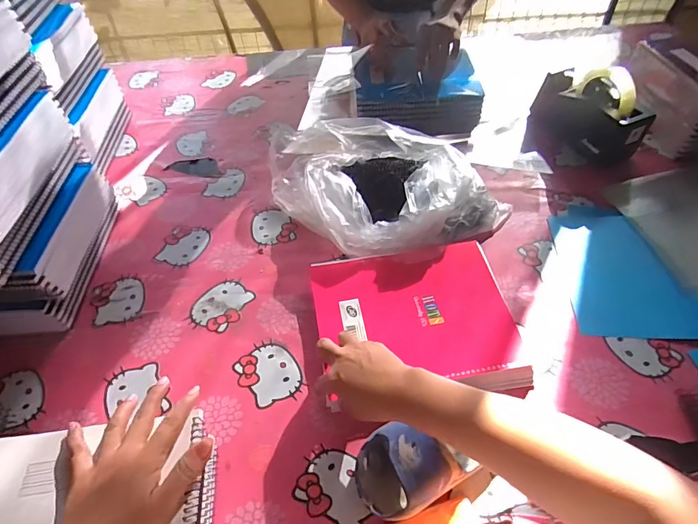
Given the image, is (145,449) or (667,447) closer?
(145,449)

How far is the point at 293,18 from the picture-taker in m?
1.561

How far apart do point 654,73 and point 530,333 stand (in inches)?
24.45

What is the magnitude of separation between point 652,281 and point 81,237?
0.834 meters

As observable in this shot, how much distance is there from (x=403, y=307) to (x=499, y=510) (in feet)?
0.810

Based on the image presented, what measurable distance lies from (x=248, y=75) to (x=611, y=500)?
3.406ft

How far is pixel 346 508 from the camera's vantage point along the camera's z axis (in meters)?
0.432

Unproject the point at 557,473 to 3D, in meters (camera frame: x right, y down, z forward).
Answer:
(0.148, 0.151, 0.295)

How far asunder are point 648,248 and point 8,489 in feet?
2.723

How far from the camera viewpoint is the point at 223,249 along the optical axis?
2.153ft

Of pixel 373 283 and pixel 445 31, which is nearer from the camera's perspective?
pixel 373 283

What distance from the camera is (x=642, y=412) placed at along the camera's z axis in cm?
48.3

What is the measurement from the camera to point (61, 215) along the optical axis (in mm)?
559

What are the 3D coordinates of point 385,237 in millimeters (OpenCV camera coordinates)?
(53, -35, 602)

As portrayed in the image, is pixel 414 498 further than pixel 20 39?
No

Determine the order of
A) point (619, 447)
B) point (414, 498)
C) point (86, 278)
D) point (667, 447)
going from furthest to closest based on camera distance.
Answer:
point (86, 278), point (667, 447), point (414, 498), point (619, 447)

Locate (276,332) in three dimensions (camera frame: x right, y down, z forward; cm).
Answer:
(-10.0, 9.6, 56.4)

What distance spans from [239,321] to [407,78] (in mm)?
607

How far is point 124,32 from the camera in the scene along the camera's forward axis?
2028 mm

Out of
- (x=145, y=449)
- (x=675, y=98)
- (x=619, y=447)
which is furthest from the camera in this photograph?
(x=675, y=98)

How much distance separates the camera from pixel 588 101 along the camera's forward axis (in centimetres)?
74.4

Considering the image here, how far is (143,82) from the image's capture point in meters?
0.989

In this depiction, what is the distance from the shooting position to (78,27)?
0.692 meters
